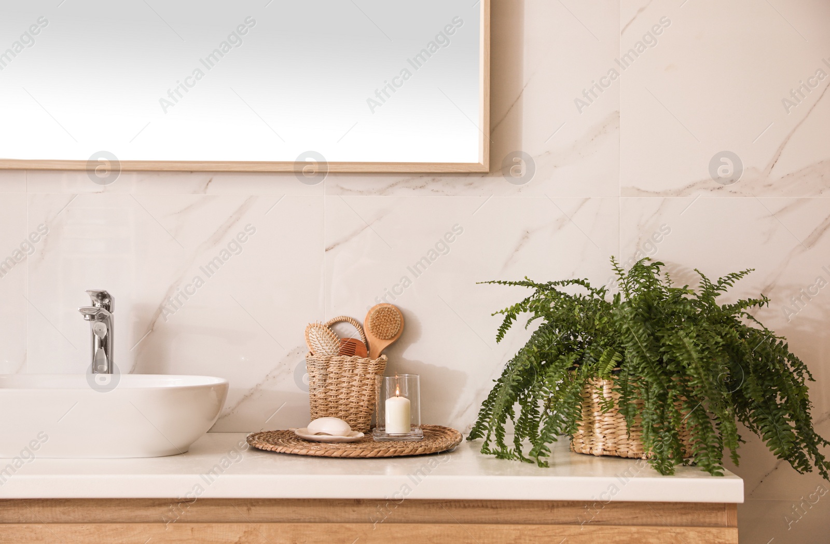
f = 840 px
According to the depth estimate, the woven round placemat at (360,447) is 4.8 ft from the camera.
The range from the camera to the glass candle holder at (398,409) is 5.0 ft.
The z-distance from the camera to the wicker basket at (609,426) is 4.7 ft.
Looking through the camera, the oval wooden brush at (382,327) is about 5.5 ft away.
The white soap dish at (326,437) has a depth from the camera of 4.9 ft.
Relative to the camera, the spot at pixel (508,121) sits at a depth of 5.7 ft.
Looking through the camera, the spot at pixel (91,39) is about 5.8 ft away.
